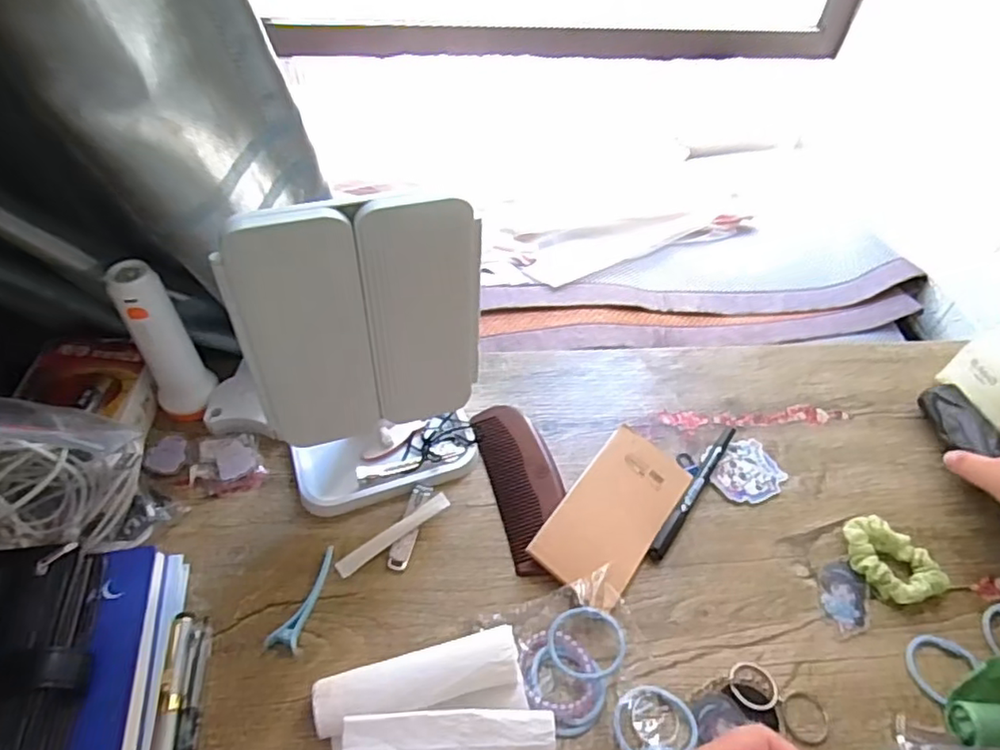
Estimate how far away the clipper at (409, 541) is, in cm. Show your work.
Opposite edges: (425, 486), (393, 571)
Actual span ≈ 6.7 cm
Span in pixels = sqrt((425 - 393)^2 + (571 - 486)^2) = 91 px
Focal length ≈ 620 px
Distance from the camera = focal length * actual span / span in pixels = 620 * 6.7 / 91 = 45.6 cm
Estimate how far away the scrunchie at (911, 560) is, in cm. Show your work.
Opposite edges: (852, 518), (926, 600)
Actual span ≈ 8.1 cm
Span in pixels = sqrt((926 - 852)^2 + (600 - 518)^2) = 110 px
Distance from the camera = focal length * actual span / span in pixels = 620 * 8.1 / 110 = 45.7 cm
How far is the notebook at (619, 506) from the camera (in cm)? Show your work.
Opposite edges: (660, 450), (564, 585)
Actual span ≈ 12.3 cm
Span in pixels = sqrt((660 - 564)^2 + (585 - 450)^2) = 166 px
Distance from the camera = focal length * actual span / span in pixels = 620 * 12.3 / 166 = 45.9 cm
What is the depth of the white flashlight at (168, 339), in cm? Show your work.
Opposite edges: (123, 260), (201, 417)
Actual span ≈ 13.2 cm
Span in pixels = sqrt((201 - 123)^2 + (417 - 260)^2) = 175 px
Distance from the camera = focal length * actual span / span in pixels = 620 * 13.2 / 175 = 46.8 cm
